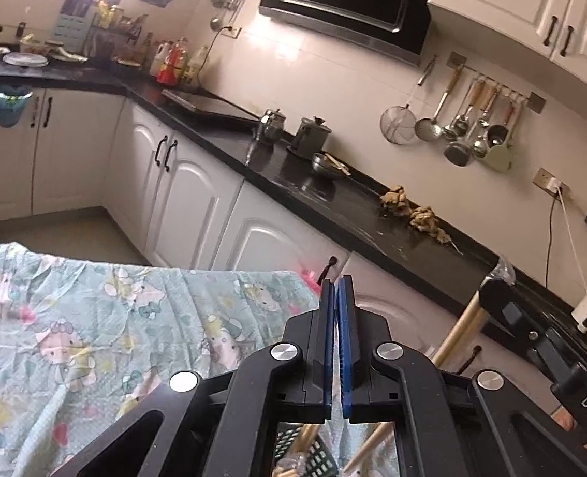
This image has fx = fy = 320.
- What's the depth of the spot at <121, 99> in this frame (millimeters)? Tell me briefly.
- Somewhere near 1200mm.
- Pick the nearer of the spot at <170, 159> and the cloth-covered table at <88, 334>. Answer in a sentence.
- The closer one is the cloth-covered table at <88, 334>.
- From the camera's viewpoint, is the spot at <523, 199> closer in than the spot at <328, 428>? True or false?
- false
